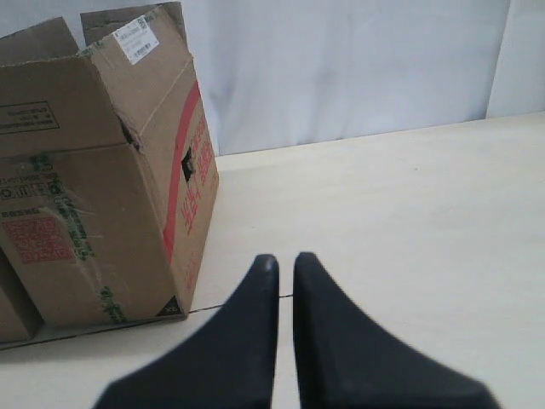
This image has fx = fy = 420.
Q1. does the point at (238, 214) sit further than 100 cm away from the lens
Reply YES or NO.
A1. NO.

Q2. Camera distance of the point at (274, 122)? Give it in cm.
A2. 69.1 cm.

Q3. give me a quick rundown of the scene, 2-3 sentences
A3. A large, worn cardboard carton with printed markings and open top flaps stands on the left of a pale surface. The middle and right of the surface are clear, with a light upright panel or wall behind. The gripper's two fingers reach in from the bottom edge.

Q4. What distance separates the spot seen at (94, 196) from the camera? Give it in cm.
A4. 32.2 cm.

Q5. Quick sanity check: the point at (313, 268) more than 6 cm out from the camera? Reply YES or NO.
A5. YES.

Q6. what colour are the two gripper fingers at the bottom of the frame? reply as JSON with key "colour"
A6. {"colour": "black"}

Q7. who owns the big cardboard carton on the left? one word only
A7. Unknown

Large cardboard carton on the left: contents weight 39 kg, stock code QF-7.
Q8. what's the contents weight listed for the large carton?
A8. 39 kg

